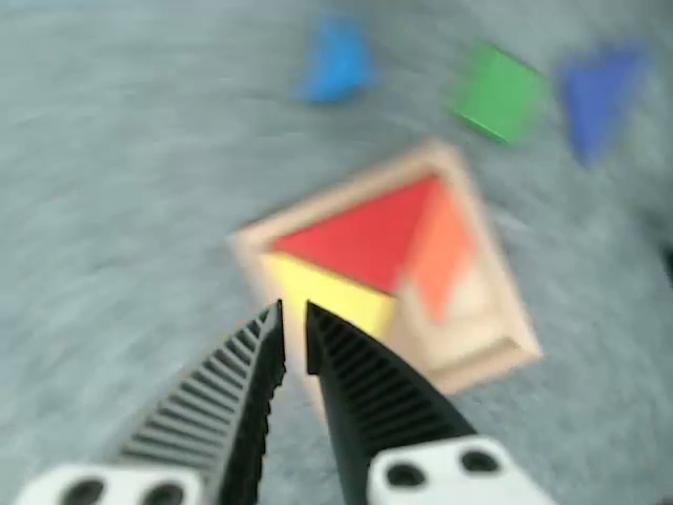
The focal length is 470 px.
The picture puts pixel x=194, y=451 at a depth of 80 mm.
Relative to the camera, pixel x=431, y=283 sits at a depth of 249 mm.
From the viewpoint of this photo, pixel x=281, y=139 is 249 mm away.
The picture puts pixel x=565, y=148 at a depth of 248 mm.
